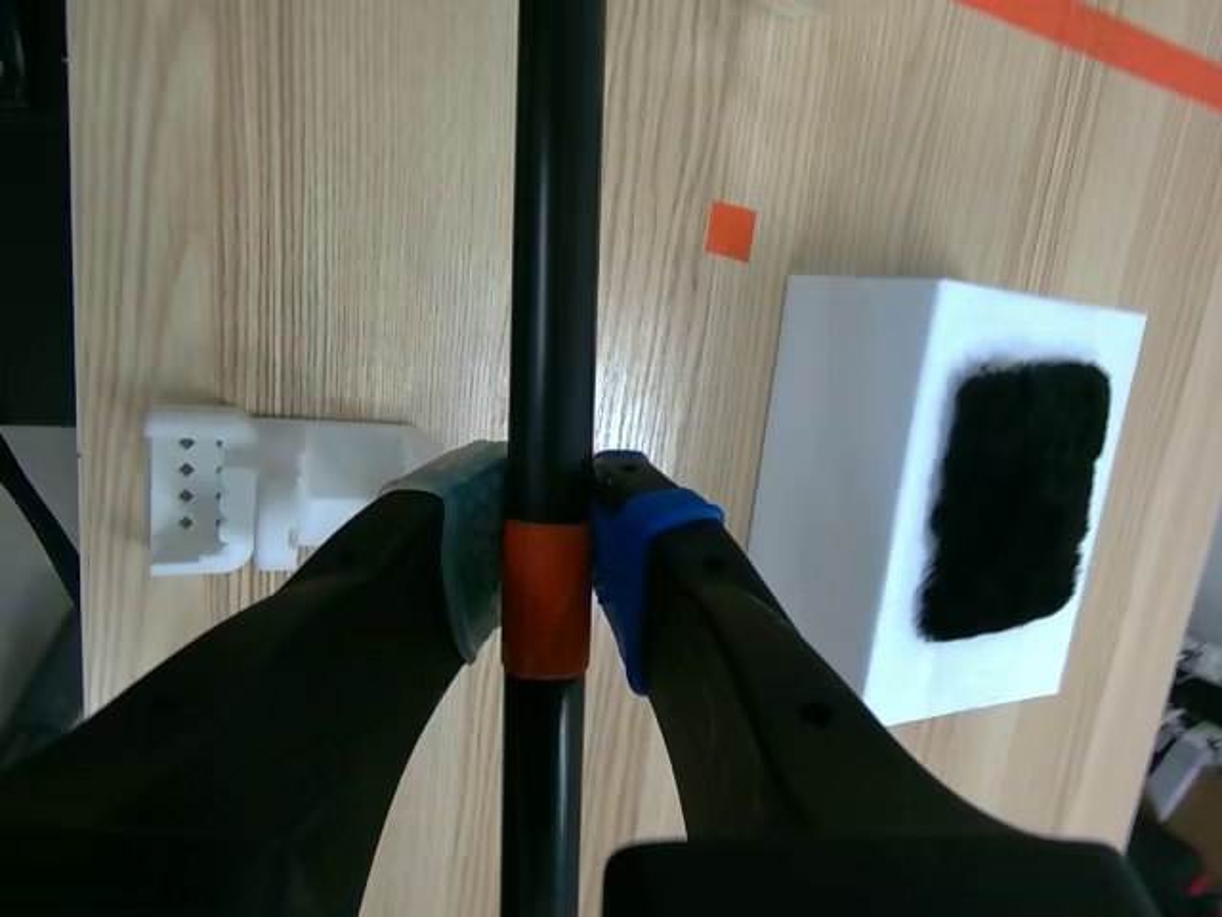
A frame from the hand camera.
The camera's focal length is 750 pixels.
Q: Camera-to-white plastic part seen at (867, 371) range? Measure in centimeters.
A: 25.4 cm
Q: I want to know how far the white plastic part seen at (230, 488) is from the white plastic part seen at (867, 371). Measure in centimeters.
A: 20.1 cm
